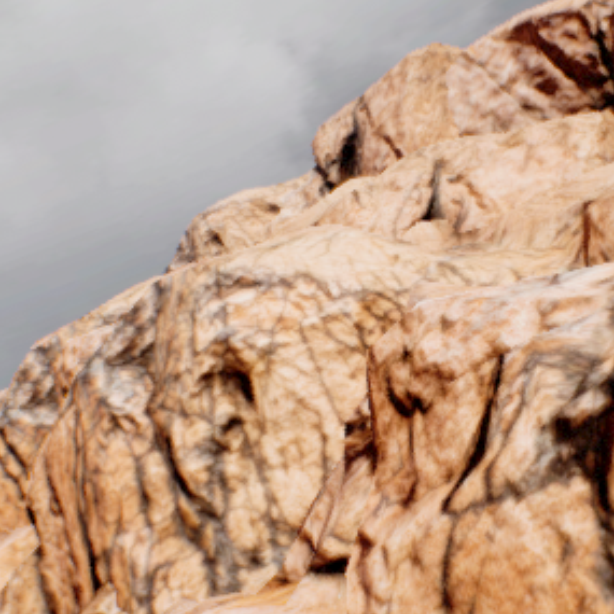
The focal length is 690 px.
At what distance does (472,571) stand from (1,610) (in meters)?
31.8

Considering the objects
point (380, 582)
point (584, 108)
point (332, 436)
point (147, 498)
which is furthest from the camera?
point (584, 108)

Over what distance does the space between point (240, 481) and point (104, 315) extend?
70.6 ft

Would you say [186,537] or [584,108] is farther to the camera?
[584,108]

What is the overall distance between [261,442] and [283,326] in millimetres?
4249

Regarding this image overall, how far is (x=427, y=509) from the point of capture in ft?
31.5

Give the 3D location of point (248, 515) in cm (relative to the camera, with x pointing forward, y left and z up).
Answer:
(2505, 181, -732)

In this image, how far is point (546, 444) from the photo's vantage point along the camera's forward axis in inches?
309

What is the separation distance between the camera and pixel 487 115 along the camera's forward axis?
74.7m

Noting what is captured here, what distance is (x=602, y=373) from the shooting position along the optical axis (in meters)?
7.74

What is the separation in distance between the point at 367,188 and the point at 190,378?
897 inches

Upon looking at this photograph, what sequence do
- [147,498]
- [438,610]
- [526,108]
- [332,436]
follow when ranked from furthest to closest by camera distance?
[526,108]
[147,498]
[332,436]
[438,610]

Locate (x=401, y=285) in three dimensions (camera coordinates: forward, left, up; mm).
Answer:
(26414, -3797, 836)

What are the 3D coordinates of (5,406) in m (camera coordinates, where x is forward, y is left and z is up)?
(44.27, 16.92, -5.75)

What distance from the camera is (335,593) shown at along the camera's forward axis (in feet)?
46.0

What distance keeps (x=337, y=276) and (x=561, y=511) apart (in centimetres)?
1942

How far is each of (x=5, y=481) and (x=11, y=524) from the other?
96.1 inches

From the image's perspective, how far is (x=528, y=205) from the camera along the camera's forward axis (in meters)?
34.2

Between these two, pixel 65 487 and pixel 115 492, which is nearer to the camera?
pixel 115 492

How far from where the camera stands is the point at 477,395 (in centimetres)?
993

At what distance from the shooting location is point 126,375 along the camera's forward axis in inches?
1210

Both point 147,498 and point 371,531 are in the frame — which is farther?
point 147,498

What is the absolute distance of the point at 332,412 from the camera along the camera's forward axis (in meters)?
24.9
